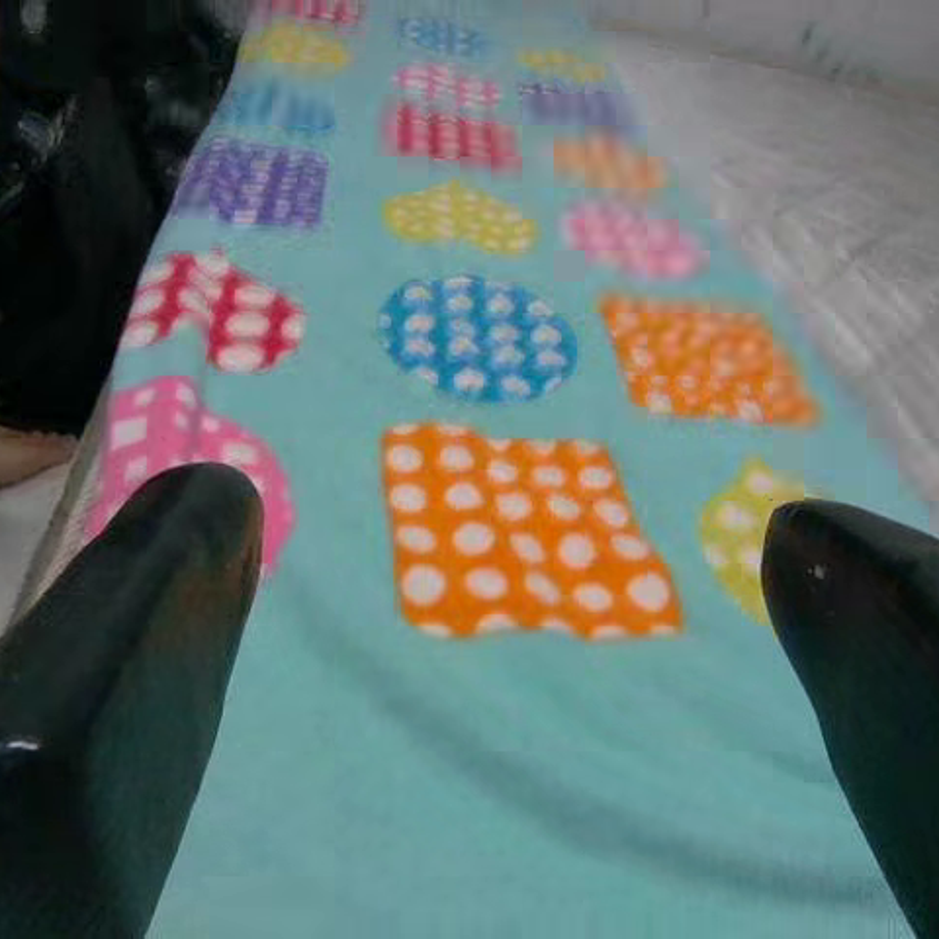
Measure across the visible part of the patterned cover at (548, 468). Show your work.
Actual size: about 44.4 cm
Endpoints: (102, 467), (893, 470)
Apparent size = sqrt((893 - 102)^2 + (470 - 467)^2) = 791 px
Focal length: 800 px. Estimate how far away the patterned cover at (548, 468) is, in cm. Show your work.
Depth = focal length * actual size / apparent size = 800 * 44.4 / 791 = 44.9 cm
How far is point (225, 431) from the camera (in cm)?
39.7
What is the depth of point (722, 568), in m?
0.394
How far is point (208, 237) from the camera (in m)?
0.530
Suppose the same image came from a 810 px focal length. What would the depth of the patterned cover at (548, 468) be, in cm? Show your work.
Depth = focal length * actual size / apparent size = 810 * 44.4 / 791 = 45.5 cm
